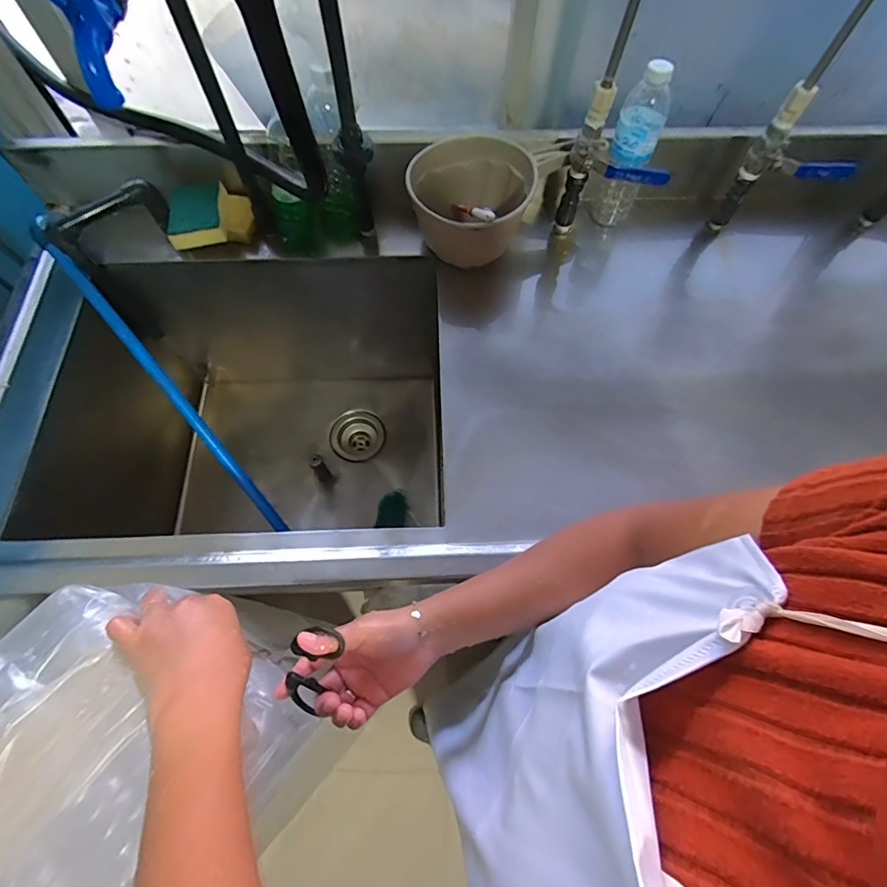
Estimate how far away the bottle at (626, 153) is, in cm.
64.5
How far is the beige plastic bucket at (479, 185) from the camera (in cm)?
66.2
